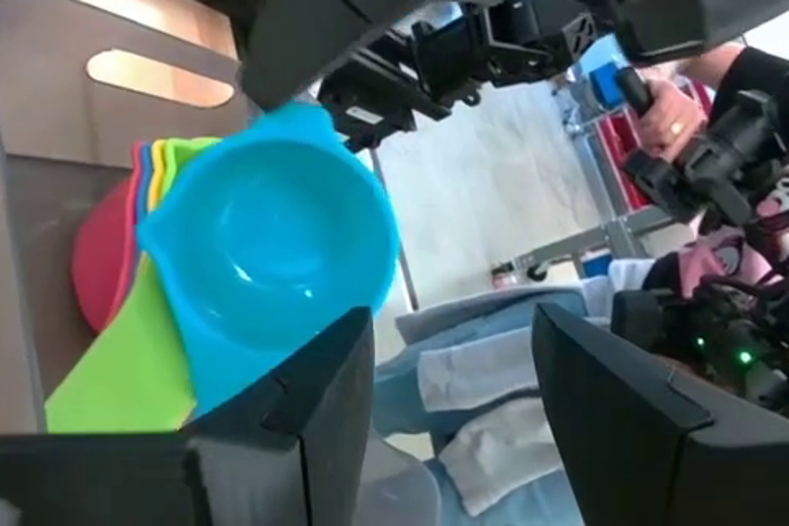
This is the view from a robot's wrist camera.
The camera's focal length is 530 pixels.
Q: How much should the hand move up or down, in its own frame, to line up with the light blue cup in centimetres?
A: 0.6 cm up
Q: Checking: how far is the light blue cup from my camera right now in centimetres?
A: 14.2 cm
Q: Which direction and how far sideways to align the fingertips with the light blue cup in centimetres?
A: 4.6 cm to the left
